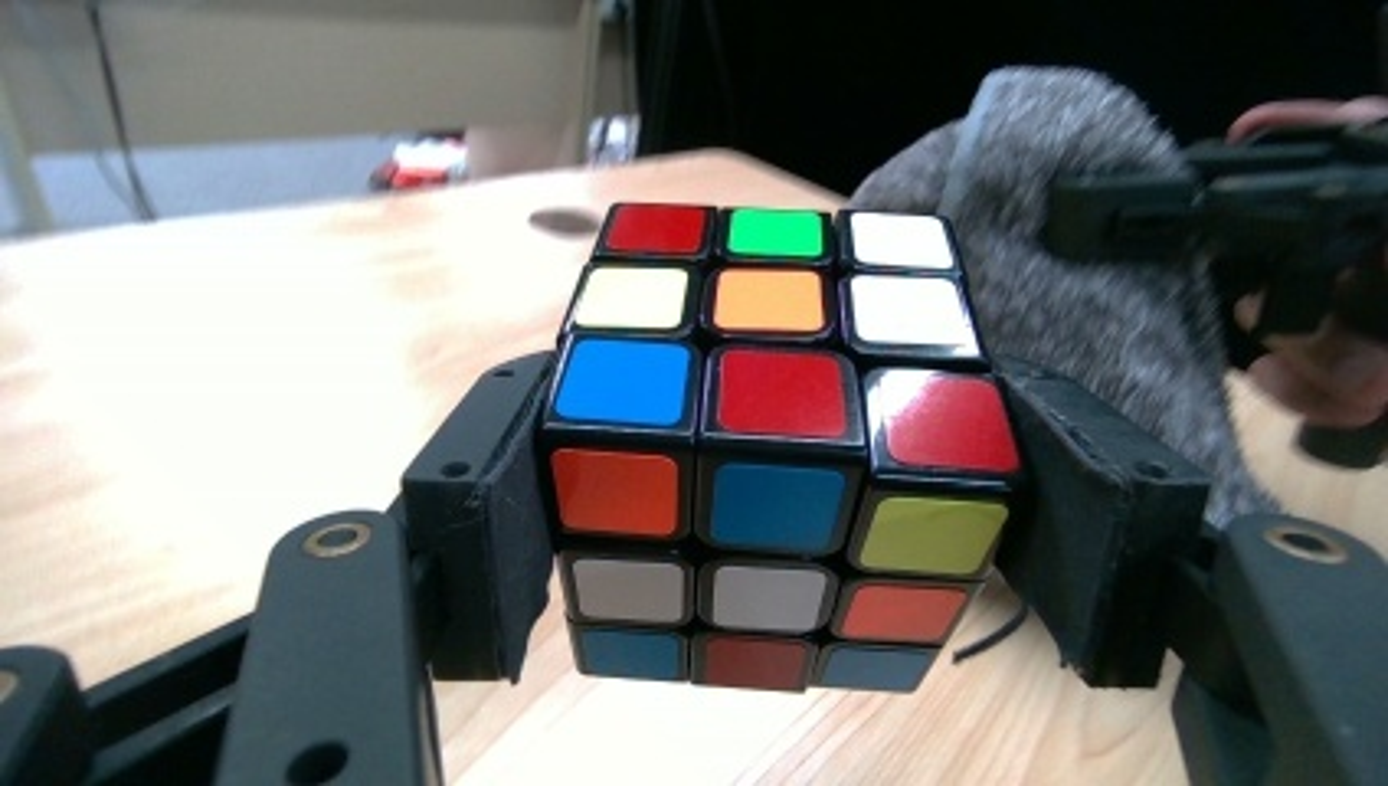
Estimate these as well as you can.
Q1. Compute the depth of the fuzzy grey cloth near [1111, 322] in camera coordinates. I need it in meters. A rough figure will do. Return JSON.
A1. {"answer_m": 0.22}

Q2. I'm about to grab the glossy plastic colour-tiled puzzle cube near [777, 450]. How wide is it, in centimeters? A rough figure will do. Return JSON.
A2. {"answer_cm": 5}

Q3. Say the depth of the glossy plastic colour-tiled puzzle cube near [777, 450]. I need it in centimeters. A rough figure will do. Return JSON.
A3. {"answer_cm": 8}

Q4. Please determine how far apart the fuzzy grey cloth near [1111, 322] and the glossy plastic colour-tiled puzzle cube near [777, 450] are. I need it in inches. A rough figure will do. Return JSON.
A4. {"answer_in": 7}

